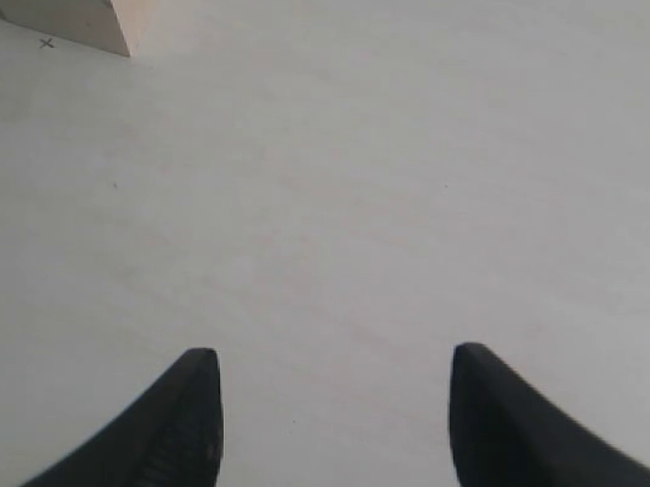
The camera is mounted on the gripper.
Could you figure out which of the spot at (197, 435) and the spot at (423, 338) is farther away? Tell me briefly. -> The spot at (423, 338), I'd say.
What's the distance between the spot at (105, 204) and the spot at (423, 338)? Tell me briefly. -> About 7.8 inches.
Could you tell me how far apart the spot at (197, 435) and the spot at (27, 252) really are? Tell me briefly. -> They're about 10.9 inches apart.
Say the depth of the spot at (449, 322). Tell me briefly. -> About 13.8 inches from the camera.
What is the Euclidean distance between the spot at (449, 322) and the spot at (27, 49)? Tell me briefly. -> It's about 11.9 inches.
